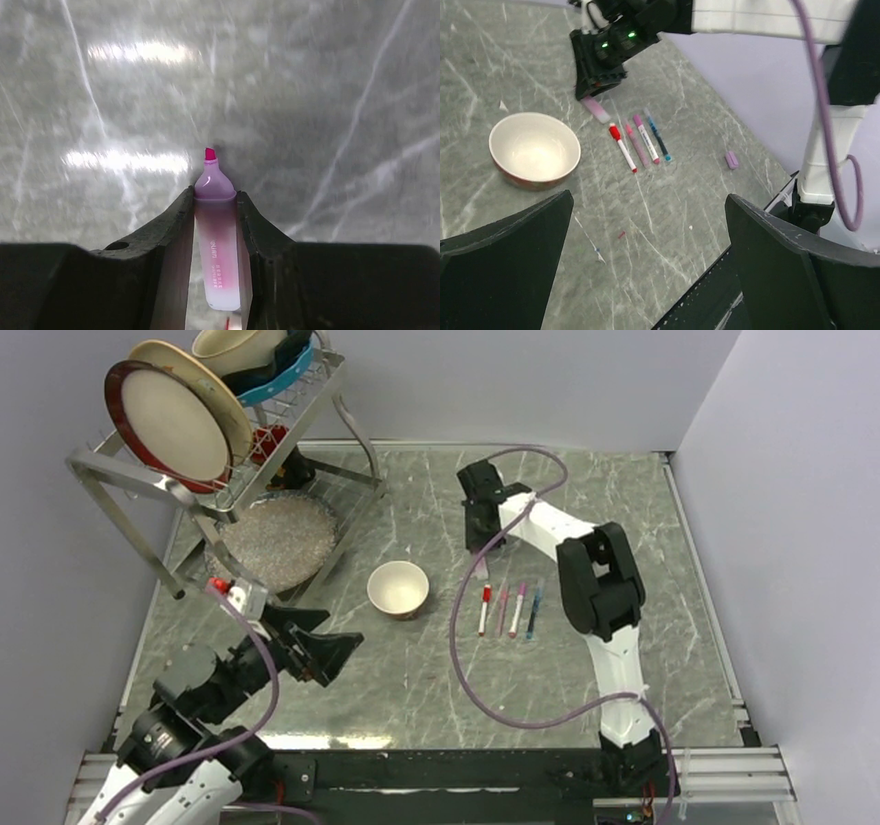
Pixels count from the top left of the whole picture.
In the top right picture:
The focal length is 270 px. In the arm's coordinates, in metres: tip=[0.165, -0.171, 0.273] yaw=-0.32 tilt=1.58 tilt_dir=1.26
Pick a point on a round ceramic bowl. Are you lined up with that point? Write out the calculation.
Round ceramic bowl: at (534, 147)
Going straight down, the gripper lands at: (553, 300)
Gap right in the image: about -0.083 m
Gap up in the image: about 0.201 m
Image right, in the arm's axes = (cos(yaw), sin(yaw)) = (cos(-0.32), sin(-0.32)) = (0.949, -0.315)
Image up, in the arm's axes = (-sin(yaw), cos(yaw)) = (0.315, 0.949)
Move = gap right * image right + gap up * image up = -0.083 * (0.949, -0.315) + 0.201 * (0.315, 0.949) = (-0.015, 0.217) m
Goal = tip + move = (0.165, -0.171) + (-0.015, 0.217) = (0.150, 0.046) m
Distance to move = sqrt((-0.015)^2 + 0.217^2) = 0.218 m
Lined up (within 0.02 m)? 0.218 >= 0.02, so no
